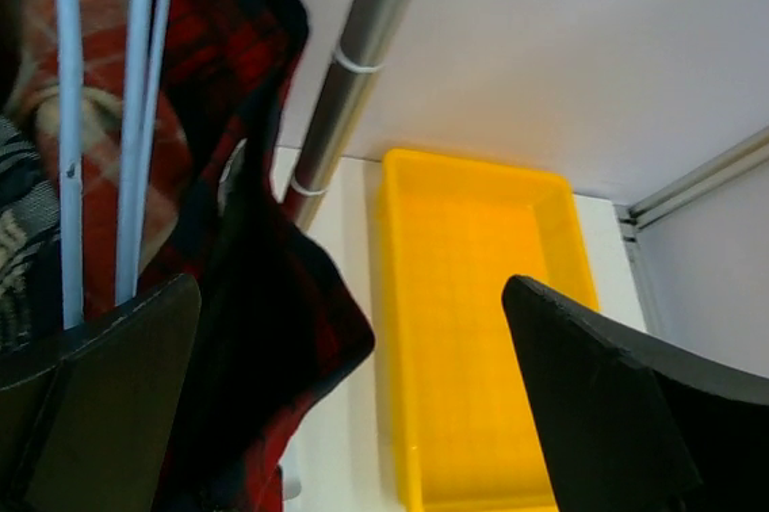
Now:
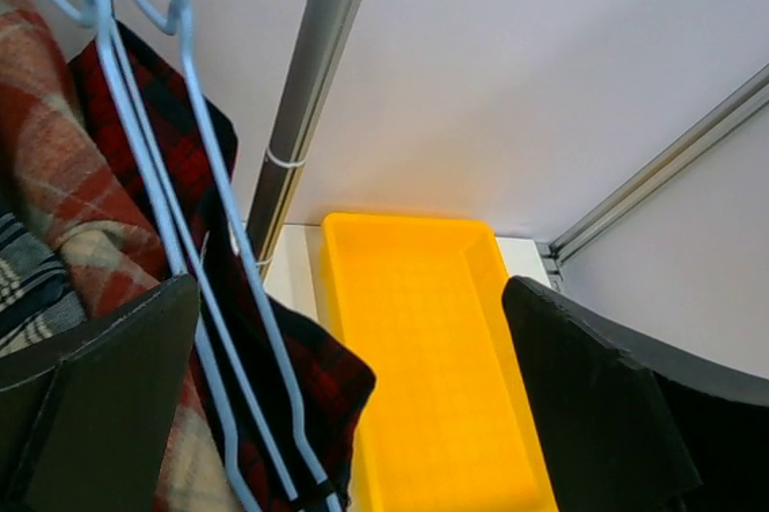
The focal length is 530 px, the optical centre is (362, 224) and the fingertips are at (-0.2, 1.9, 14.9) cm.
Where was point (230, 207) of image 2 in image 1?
[286, 117]
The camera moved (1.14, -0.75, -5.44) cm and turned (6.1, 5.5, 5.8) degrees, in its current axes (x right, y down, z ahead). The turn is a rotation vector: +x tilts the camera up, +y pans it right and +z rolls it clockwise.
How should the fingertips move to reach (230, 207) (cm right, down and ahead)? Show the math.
In image 1: (286, 117)
Lens distortion: small
Without the rotation = (286, 117) rotated by (-6.1, -5.5, -5.8) degrees = (227, 184)
Parallax in y = 184 - 207 = -23 px
Pixels from centre = 184 - 224 = -40 px
Depth = (focal length · move down - pixels from centre · move ahead) / parallax = (530 · (-0.75) - (-40) · (-5.44)) / (-23) = (-397.5 - 217.6) / (-23) = -615.1 / (-23) = 26.7 cm
Right of the camera = (x - centre x) · depth / focal length = (230 - 362) · 26.7 / 530 = -6.6 cm
Down from the camera = (y - centre y) · depth / focal length = (207 - 224) · 26.7 / 530 = -0.9 cm
Offset = (right, down, depth) - fingertips = (-6.6, -0.9, 26.7) - (-0.2, 1.9, 14.9) = (-6.4, -2.8, 11.8) cm
If I closed now, would that point be between the fingertips? no
